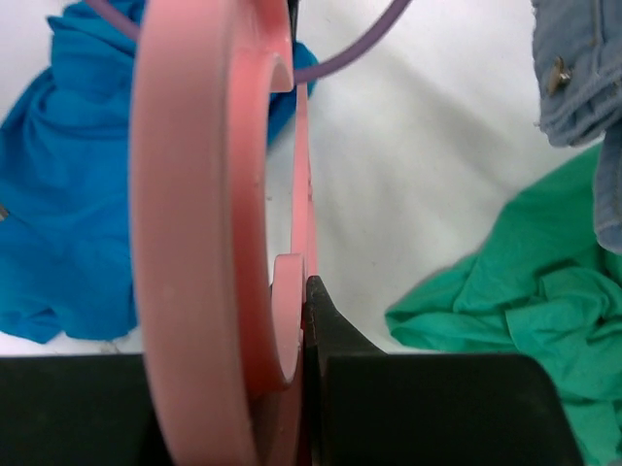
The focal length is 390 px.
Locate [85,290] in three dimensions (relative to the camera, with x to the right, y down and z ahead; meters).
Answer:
(-0.203, 0.049, 0.339)

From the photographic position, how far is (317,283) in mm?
136

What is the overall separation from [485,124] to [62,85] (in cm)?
46.2

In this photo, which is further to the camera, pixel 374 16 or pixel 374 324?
pixel 374 16

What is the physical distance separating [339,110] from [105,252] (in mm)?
292

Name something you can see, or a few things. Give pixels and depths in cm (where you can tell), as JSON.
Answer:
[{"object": "denim garment", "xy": [573, 68], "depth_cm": 15.6}, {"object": "green shirt", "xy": [505, 311], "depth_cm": 36.2}, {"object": "purple cable", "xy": [342, 56]}]

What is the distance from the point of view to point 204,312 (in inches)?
1.48

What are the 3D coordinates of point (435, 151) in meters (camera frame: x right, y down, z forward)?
(0.140, -0.096, 0.438)

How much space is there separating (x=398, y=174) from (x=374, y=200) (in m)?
0.043

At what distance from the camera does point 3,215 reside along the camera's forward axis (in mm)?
364

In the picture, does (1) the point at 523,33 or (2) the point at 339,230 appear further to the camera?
(1) the point at 523,33

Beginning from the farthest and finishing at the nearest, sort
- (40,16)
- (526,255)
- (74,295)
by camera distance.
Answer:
(40,16), (526,255), (74,295)

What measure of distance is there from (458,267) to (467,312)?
4.6cm

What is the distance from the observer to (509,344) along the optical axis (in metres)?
0.360

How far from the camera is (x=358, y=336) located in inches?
3.47

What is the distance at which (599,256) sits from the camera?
40.0cm

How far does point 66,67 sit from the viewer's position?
1.253ft

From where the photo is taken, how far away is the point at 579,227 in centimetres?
39.9
